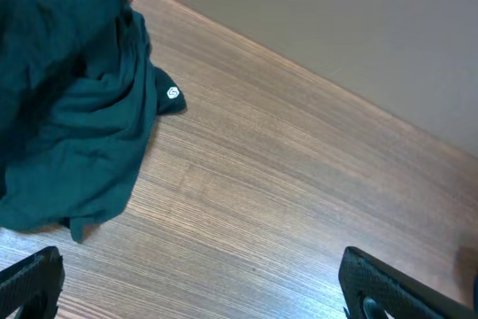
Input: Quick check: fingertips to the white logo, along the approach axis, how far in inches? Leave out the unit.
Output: 14.7
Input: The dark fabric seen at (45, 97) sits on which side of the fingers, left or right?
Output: left
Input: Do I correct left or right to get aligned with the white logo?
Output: left
